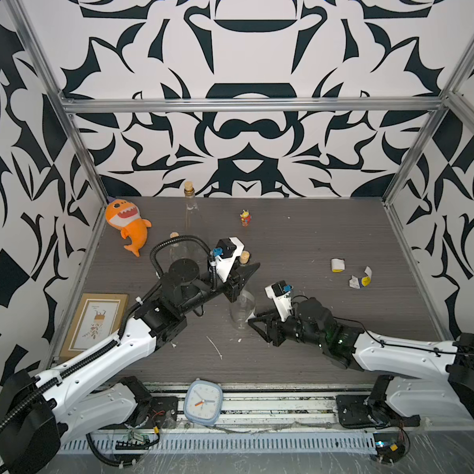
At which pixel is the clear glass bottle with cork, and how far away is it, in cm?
(190, 226), 90.6 cm
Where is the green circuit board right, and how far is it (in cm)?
(390, 447), 72.0 cm
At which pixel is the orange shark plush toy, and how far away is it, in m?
(133, 228), 1.063 m
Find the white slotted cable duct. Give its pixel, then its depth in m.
(289, 442), 0.721 m
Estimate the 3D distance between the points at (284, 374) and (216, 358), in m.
0.193
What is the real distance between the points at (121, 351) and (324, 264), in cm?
74.2
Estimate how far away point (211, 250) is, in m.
0.577
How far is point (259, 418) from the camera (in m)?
0.750
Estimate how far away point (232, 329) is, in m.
0.889
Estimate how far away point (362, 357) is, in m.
0.589
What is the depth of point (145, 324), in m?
0.541
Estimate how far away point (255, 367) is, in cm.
83.4
